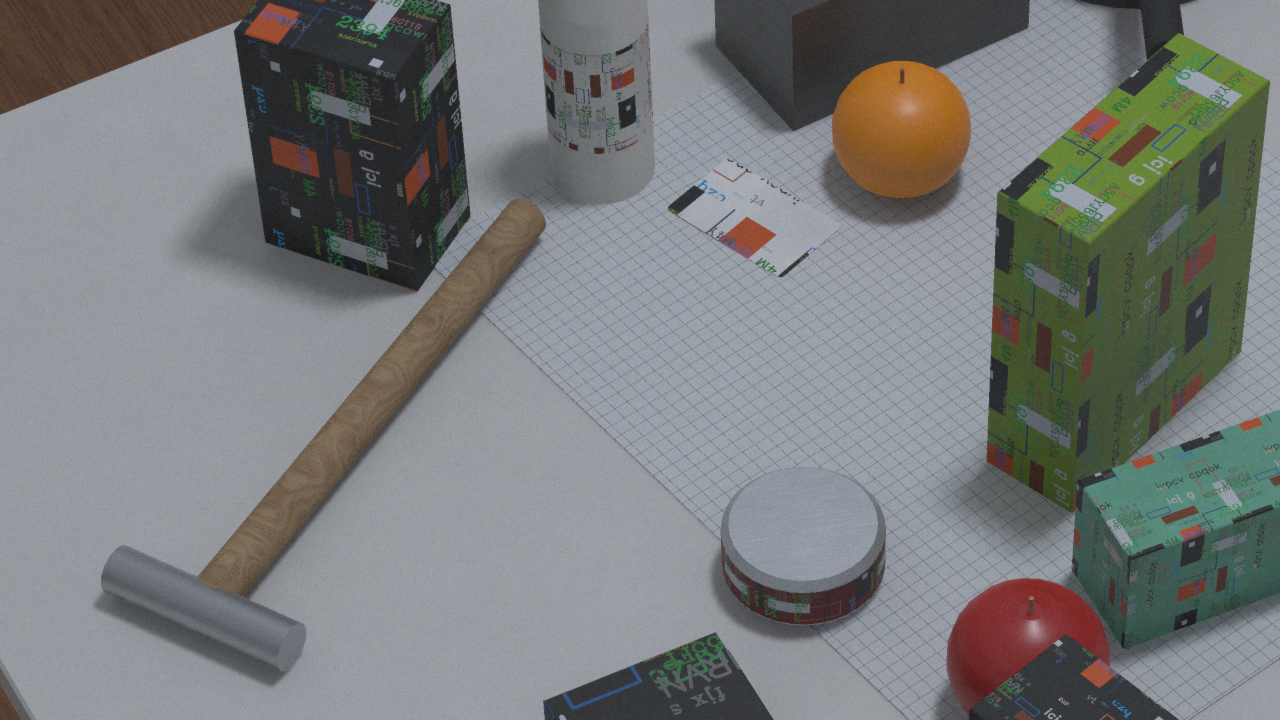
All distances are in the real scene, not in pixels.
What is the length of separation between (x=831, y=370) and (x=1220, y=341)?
21.0cm

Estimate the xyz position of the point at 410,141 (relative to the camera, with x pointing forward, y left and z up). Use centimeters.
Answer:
(215.6, 12.4, 11.8)

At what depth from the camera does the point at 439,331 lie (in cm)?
217.6

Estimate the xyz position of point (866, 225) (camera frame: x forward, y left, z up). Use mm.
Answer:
(2251, -128, 76)

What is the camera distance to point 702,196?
227.0 centimetres

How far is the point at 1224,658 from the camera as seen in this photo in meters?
2.030

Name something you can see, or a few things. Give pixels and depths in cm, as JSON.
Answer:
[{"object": "hammer", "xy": [319, 467], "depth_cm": 210.9}, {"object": "box", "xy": [356, 131], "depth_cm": 215.4}]

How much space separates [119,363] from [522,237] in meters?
0.234

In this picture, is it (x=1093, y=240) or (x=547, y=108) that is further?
(x=547, y=108)

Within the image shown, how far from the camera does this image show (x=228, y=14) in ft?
11.980

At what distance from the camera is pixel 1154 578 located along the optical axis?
2.002m

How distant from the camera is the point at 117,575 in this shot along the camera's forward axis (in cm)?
206.4

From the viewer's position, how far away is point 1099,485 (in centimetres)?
201.7

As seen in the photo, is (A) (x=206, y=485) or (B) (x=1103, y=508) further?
(A) (x=206, y=485)

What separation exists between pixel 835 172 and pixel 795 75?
0.197ft

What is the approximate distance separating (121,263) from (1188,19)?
2.110 ft

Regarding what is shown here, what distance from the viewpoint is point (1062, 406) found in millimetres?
2048

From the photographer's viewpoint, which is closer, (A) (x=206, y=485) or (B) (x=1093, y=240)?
(B) (x=1093, y=240)
